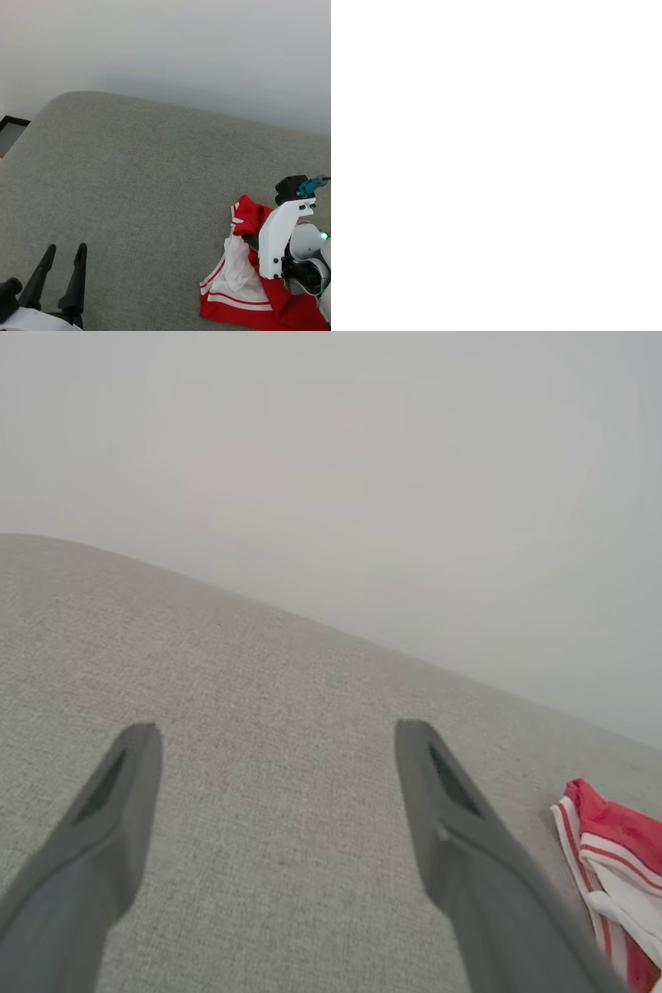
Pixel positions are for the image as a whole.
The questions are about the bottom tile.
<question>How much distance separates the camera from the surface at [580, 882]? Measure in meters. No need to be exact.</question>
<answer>0.30 meters</answer>
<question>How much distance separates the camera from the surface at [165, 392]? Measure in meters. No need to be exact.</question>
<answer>0.60 meters</answer>
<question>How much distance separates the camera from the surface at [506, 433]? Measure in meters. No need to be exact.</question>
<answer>0.60 meters</answer>
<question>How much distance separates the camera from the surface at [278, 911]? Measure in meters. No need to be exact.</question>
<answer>0.24 meters</answer>
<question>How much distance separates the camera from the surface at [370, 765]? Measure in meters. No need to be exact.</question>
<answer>0.33 meters</answer>
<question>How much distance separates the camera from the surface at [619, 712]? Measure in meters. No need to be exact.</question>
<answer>0.76 meters</answer>
